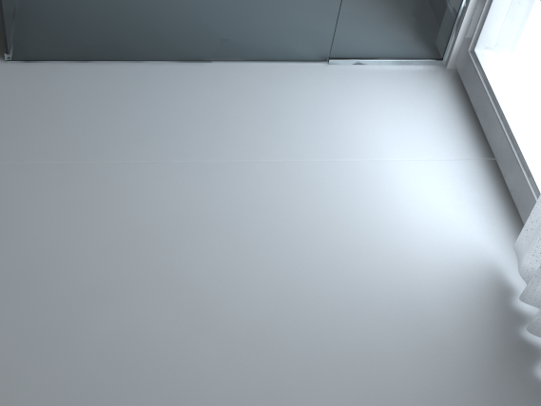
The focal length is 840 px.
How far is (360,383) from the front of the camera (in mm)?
1644

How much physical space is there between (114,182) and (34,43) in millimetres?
465

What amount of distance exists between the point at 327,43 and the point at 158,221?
714 mm

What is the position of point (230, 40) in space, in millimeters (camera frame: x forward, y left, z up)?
(2156, 104, 422)

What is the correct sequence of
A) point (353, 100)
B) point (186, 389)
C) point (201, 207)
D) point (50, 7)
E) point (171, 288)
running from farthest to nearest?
point (353, 100), point (50, 7), point (201, 207), point (171, 288), point (186, 389)

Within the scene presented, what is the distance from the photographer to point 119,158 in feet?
6.38

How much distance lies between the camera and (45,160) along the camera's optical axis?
191 centimetres

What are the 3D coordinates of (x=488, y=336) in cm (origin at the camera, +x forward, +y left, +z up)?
(175, -44, -27)

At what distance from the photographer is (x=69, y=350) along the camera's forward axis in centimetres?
161

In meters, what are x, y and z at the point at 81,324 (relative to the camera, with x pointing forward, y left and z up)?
(1.65, 0.37, -0.24)

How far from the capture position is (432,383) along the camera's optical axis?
65.5 inches

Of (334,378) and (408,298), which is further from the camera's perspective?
(408,298)

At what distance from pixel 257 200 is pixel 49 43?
681 mm

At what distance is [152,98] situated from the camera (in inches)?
82.3

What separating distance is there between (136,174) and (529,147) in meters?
0.91

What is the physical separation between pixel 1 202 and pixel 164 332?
0.48 metres

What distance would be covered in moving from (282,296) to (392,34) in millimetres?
840

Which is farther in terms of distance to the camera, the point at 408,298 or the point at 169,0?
the point at 169,0

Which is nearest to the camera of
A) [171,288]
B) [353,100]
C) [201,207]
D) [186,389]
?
[186,389]

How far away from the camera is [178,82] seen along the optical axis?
7.02ft

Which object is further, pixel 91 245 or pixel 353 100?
pixel 353 100

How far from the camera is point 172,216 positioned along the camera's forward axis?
6.07ft

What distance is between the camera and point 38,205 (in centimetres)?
182
